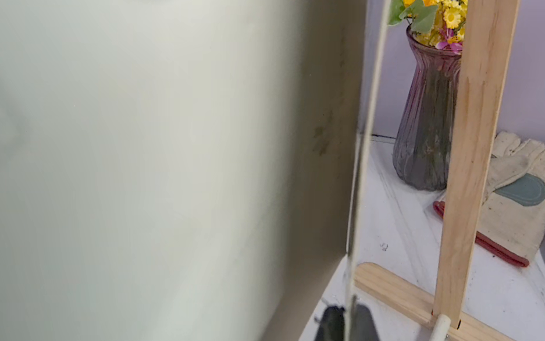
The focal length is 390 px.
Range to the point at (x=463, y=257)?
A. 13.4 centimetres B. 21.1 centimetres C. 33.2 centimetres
C
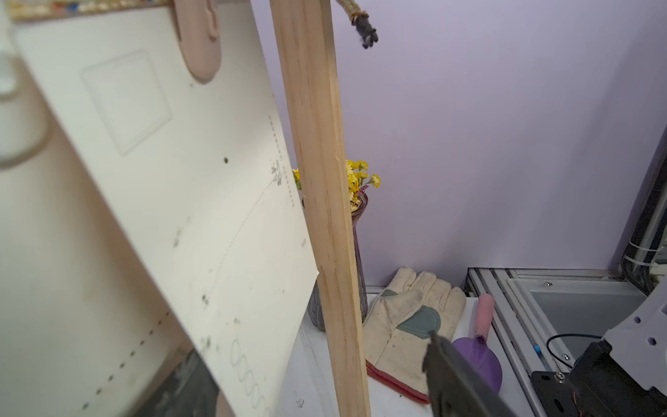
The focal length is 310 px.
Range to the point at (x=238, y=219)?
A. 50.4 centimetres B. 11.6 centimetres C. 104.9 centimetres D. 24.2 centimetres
B
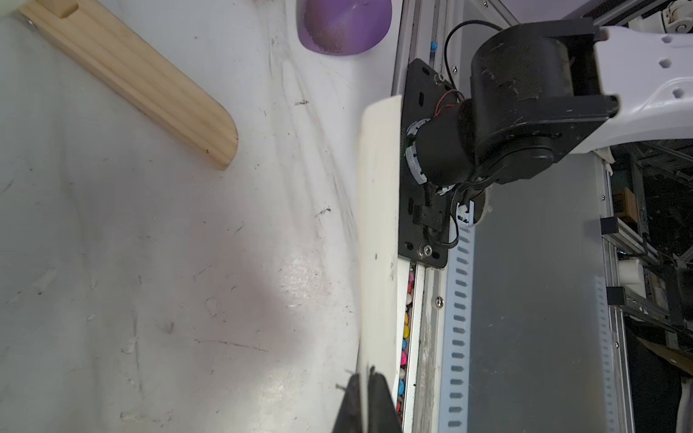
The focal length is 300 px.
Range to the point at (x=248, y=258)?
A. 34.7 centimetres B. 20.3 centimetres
B
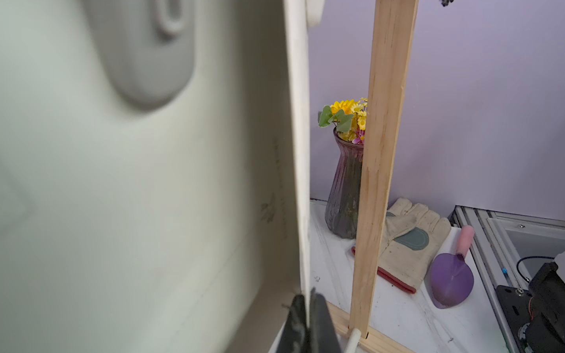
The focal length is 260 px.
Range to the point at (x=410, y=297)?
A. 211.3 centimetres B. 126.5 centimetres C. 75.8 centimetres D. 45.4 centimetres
D
